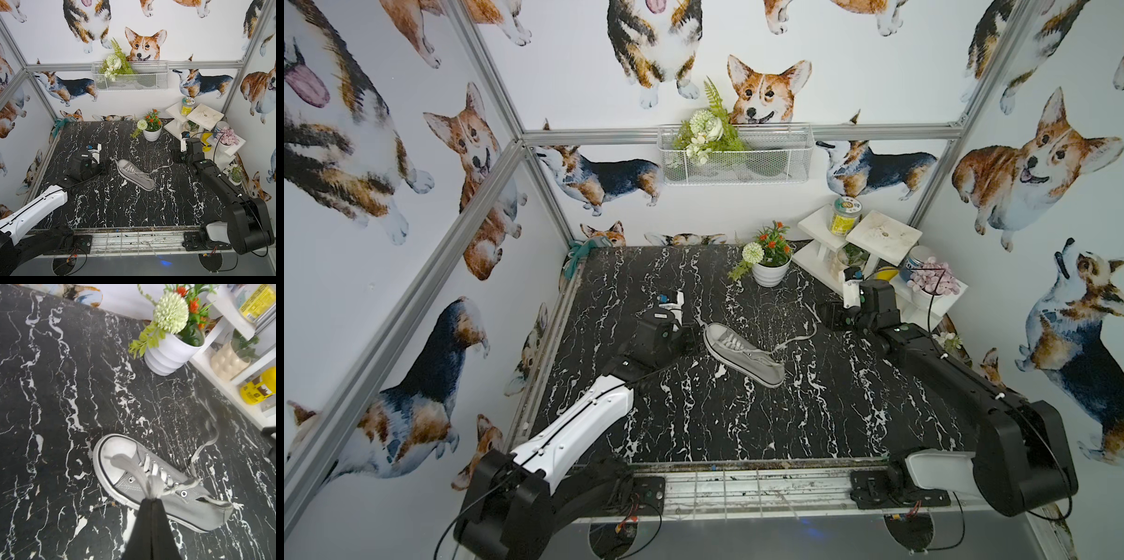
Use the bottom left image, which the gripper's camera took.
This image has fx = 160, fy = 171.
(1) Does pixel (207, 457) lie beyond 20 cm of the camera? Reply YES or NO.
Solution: YES.
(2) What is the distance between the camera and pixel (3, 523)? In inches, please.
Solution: 8.0 in.
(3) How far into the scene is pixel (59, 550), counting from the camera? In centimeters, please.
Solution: 21.1 cm.
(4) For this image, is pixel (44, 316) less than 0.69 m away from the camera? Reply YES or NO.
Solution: YES.
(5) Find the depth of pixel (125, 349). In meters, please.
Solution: 0.401 m.
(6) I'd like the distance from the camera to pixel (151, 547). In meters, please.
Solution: 0.064 m.
